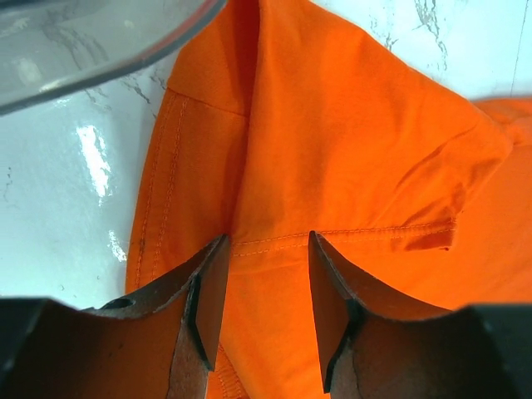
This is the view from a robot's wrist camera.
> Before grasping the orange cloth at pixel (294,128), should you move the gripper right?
Yes.
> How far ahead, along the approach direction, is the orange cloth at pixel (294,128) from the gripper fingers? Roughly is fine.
2 in.
